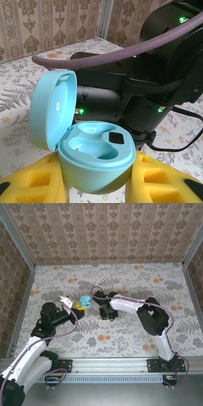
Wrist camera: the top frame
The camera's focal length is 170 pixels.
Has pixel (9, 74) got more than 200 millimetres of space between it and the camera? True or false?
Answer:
True.
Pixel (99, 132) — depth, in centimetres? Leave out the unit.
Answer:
11.1
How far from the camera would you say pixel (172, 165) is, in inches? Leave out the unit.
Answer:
14.0
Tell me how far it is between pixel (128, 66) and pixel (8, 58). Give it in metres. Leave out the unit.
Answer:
0.558
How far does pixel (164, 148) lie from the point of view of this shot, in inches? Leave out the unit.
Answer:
15.2
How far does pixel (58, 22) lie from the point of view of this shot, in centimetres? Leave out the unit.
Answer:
66.9
